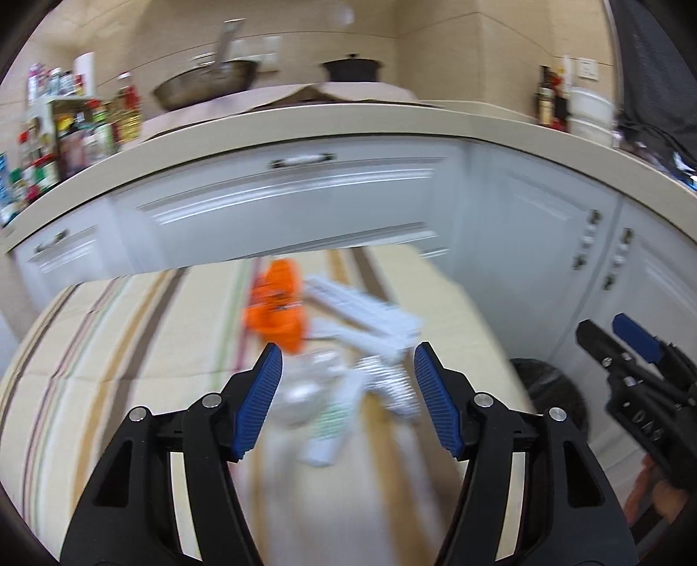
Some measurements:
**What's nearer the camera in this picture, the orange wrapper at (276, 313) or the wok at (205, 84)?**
the orange wrapper

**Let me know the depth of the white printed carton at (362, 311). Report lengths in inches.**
approx. 10.6 in

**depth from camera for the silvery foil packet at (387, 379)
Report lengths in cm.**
approx. 20.0 cm

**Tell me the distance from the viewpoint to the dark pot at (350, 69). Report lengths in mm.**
approx. 589 mm

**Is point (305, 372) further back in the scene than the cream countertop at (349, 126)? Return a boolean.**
false

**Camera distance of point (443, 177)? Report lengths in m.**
approx. 0.598 m

